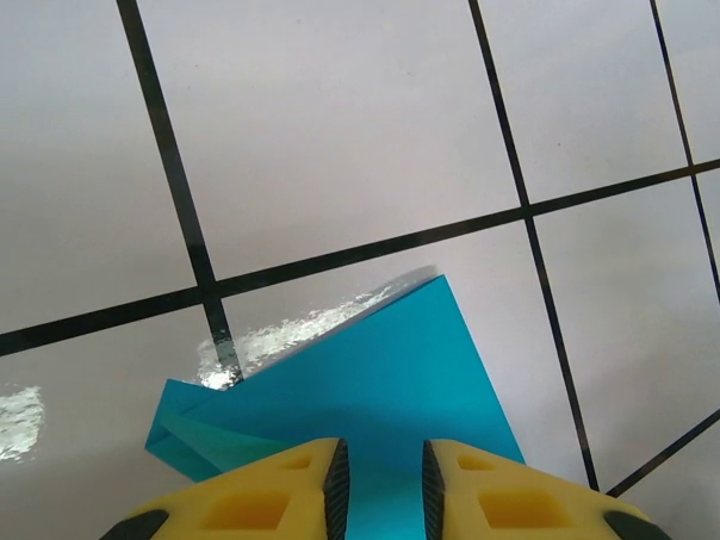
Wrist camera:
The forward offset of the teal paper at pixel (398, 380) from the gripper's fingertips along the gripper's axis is 1.2 inches.
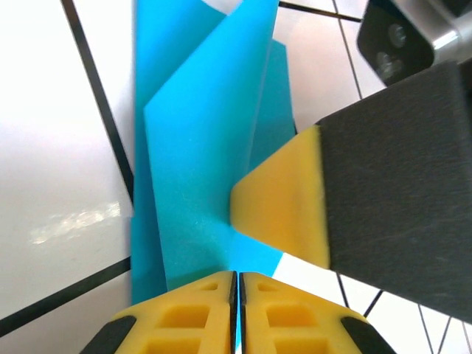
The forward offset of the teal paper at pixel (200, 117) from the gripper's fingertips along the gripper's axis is 1.7 inches.
